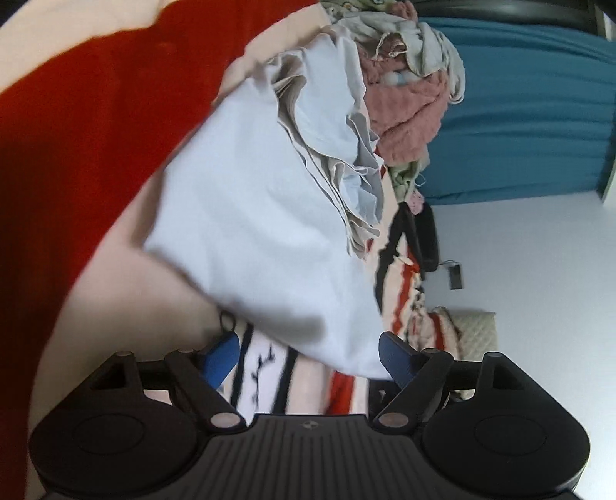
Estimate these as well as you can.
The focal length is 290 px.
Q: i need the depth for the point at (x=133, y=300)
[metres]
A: 0.109
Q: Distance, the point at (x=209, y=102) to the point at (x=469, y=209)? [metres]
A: 2.248
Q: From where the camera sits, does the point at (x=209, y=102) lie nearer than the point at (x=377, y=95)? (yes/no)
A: yes
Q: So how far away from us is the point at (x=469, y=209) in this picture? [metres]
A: 1.959
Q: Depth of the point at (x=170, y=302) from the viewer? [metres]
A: 0.129
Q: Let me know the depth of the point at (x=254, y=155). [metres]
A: 0.172
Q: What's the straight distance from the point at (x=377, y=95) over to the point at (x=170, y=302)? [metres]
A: 1.041
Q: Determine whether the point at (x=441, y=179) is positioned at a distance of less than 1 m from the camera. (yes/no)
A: no
